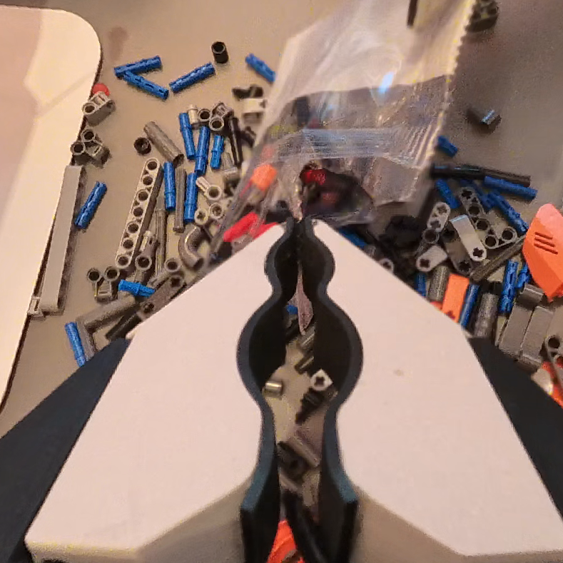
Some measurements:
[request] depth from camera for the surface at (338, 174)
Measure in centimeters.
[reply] 17cm.
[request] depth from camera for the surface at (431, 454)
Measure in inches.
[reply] Around 3in.
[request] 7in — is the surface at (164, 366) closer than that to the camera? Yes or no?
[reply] Yes.
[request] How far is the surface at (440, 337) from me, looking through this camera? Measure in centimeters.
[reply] Looks like 9cm.
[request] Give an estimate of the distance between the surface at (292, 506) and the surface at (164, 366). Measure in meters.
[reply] Somewhere around 0.15m.
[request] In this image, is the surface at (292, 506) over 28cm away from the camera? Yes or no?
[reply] No.
